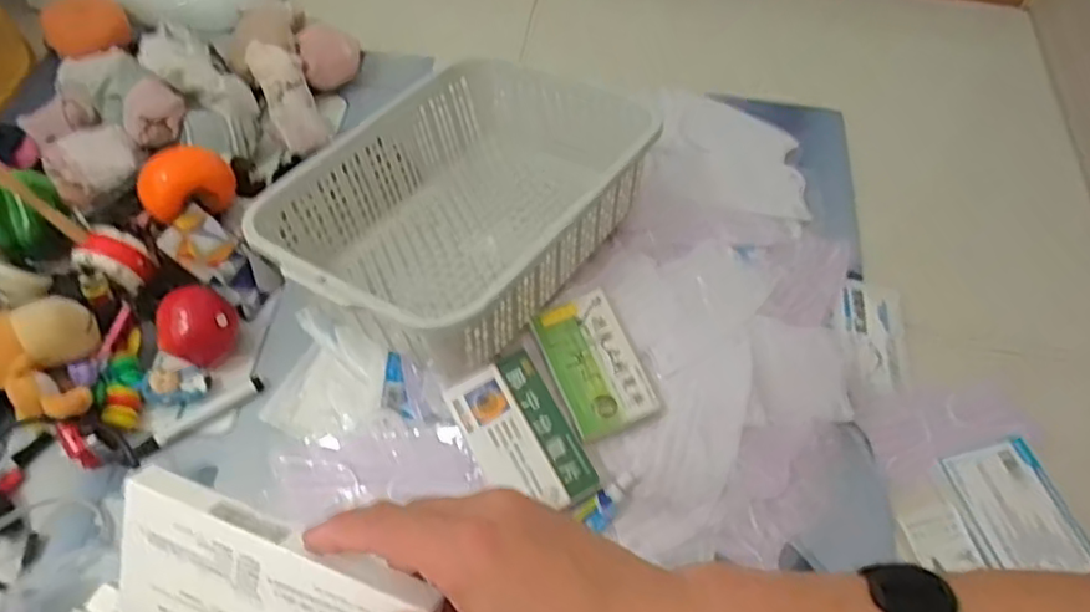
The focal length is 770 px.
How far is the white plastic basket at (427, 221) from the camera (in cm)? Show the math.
Opposite edges: (609, 91), (382, 342)
Physical size ≈ 32.7 cm
Size in pixels = √((609 - 382)² + (342 - 91)²) = 338 px
Distance = focal length · physical size / size in pixels = 770 · 32.7 / 338 = 74.5 cm
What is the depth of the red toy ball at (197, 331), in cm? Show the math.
Opposite edges: (154, 326), (239, 326)
Physical size ≈ 7.8 cm
Size in pixels = 239 - 154 = 85 px
Distance = focal length · physical size / size in pixels = 770 · 7.8 / 85 = 70.7 cm
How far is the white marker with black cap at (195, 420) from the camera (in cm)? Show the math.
Opposite edges: (134, 450), (262, 379)
Physical size ≈ 13.0 cm
Size in pixels = √((262 - 134)² + (450 - 379)²) = 146 px
Distance = focal length · physical size / size in pixels = 770 · 13.0 / 146 = 68.6 cm
